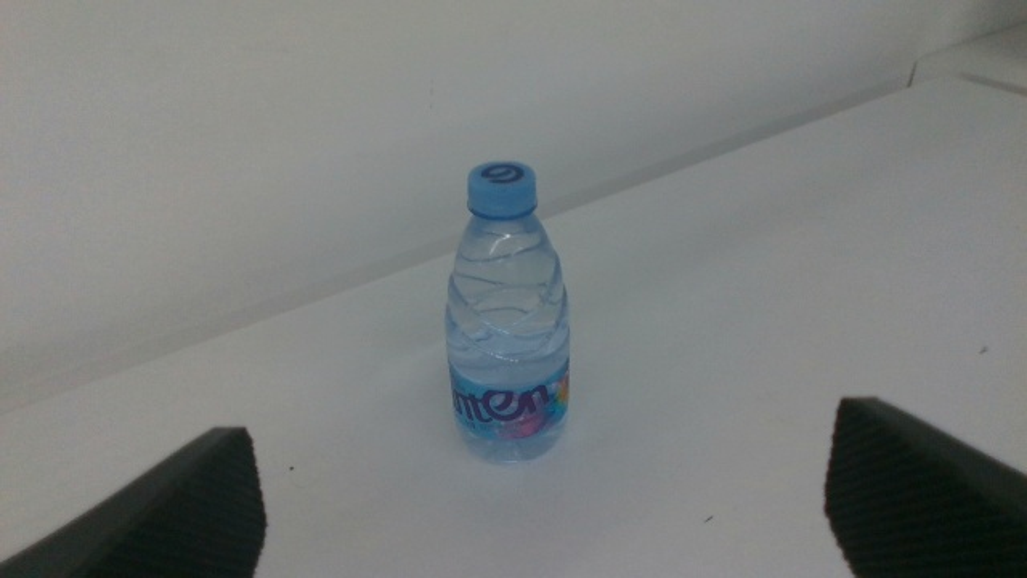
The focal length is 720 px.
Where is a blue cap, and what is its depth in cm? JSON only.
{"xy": [501, 182], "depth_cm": 32.3}
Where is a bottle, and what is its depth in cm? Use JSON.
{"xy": [507, 329], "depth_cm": 35.1}
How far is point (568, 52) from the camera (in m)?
0.605
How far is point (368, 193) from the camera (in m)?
0.561
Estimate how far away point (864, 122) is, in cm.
70.3
